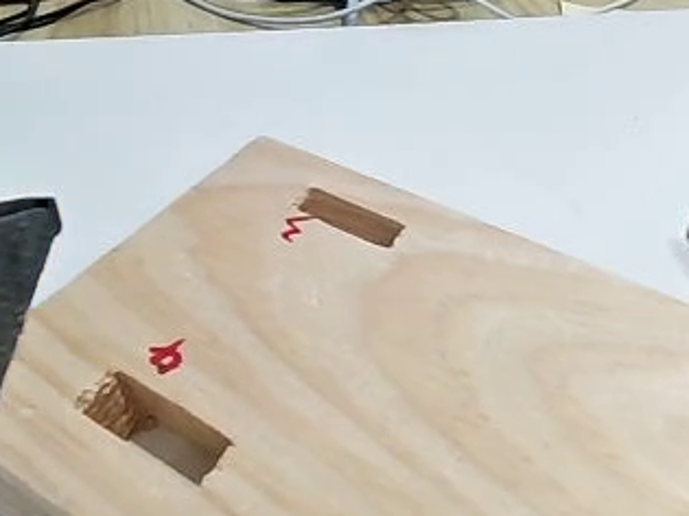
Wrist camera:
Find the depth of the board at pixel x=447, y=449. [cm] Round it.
15 cm.
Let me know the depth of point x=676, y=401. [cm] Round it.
16 cm.
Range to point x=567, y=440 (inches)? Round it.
6 in.
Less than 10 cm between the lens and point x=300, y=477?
No.
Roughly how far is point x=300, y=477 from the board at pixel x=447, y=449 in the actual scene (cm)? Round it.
3 cm.
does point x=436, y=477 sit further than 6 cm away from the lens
Yes.
